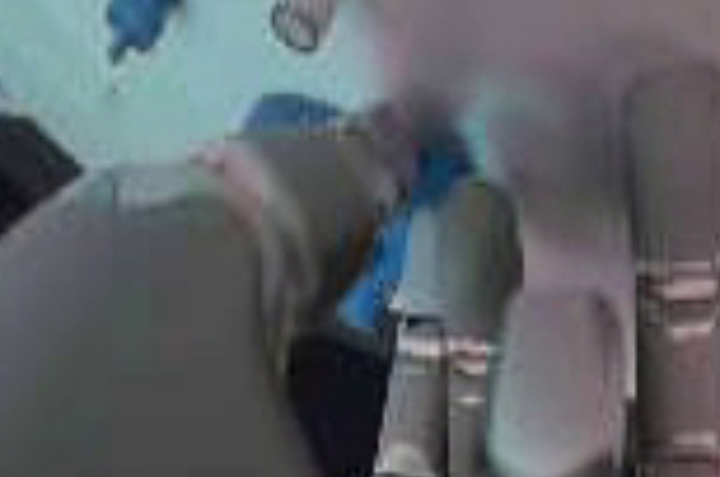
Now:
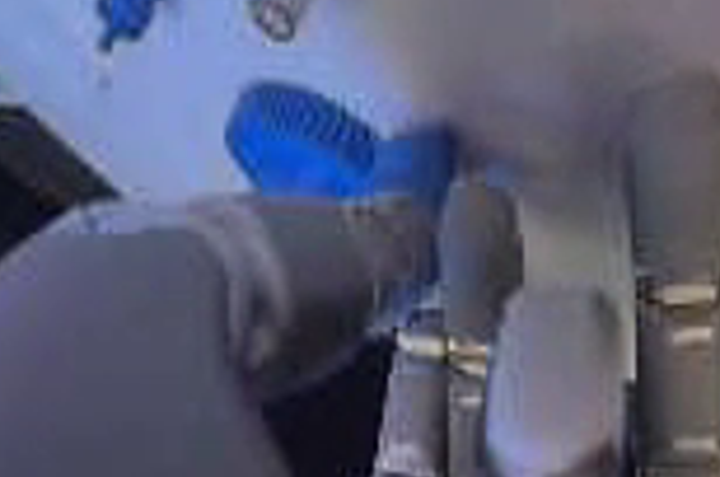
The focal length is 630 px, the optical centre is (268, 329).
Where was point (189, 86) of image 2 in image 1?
[201, 96]
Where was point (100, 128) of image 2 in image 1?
[108, 140]
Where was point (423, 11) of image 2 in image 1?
[448, 23]
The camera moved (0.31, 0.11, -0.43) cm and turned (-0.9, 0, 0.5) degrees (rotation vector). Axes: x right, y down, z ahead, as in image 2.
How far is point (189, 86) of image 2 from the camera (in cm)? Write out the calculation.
In image 1: (201, 96)
Lens distortion: too large to triangulate
Depth ≈ 19.4 cm
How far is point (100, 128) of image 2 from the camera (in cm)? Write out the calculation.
In image 1: (108, 140)
Lens distortion: too large to triangulate
Depth ≈ 28.5 cm
